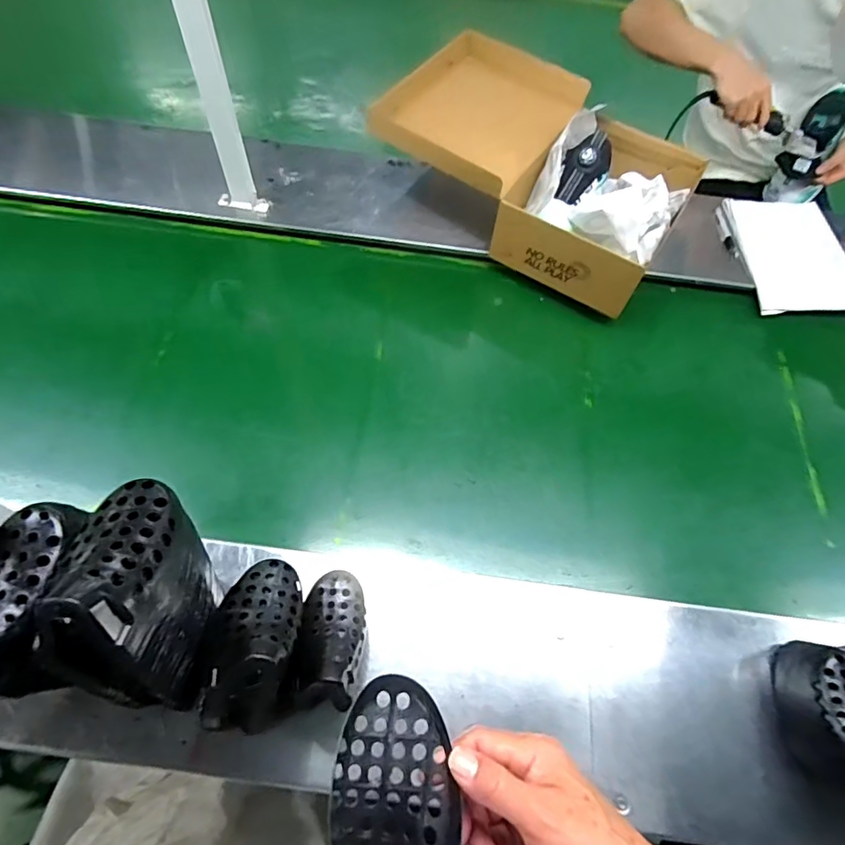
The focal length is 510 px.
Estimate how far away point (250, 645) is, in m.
0.412
